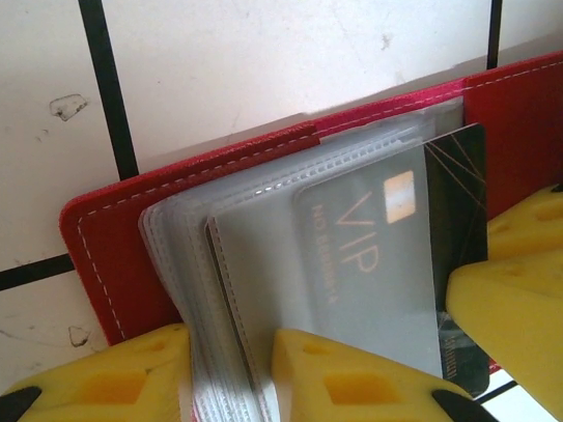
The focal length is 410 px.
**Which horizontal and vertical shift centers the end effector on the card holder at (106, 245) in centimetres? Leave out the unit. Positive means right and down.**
-2.6, -2.8

